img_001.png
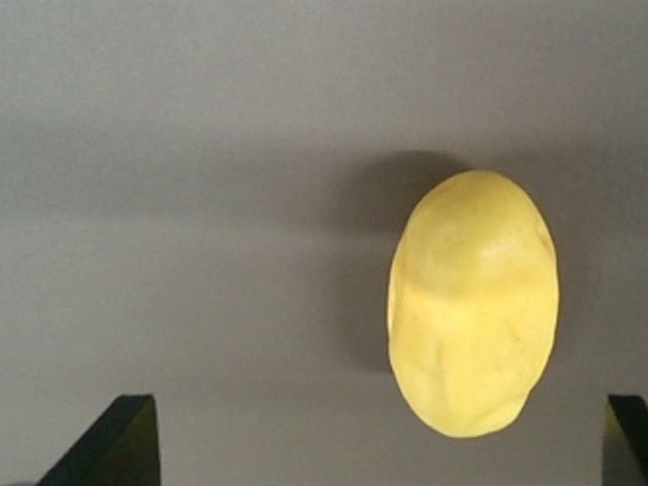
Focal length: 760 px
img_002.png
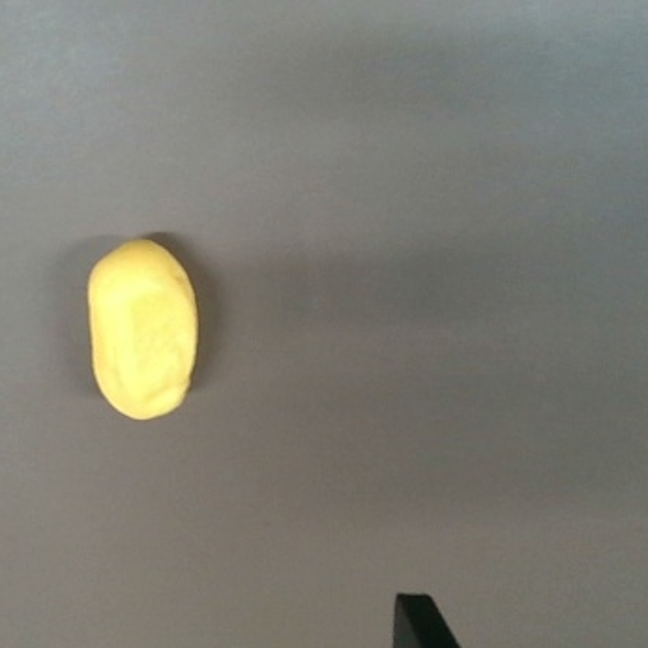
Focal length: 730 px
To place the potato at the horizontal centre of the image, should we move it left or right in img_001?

left

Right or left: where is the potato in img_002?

left

